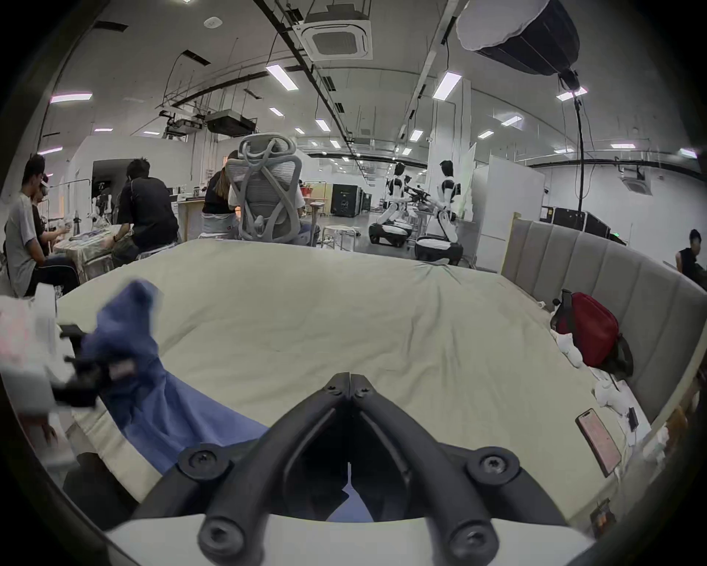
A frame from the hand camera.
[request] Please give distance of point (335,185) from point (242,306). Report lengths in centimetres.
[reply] 699.1 cm.
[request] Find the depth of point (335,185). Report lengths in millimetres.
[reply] 6603 mm.
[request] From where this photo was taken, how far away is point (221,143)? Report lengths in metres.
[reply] 5.166 m.
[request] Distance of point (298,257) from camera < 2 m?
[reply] Yep.
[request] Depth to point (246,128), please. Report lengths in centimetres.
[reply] 496.3 cm.
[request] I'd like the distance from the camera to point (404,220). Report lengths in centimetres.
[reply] 404.0 cm.
